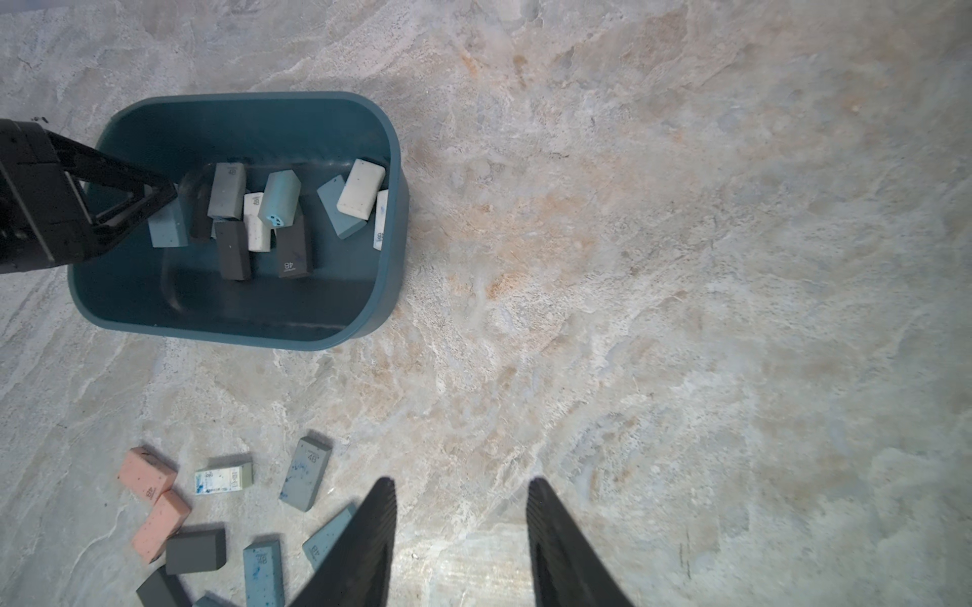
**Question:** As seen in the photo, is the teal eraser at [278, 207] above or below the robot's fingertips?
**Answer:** above

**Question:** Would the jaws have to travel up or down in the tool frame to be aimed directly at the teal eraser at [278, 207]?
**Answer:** up

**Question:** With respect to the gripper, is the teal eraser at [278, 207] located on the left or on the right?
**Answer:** left

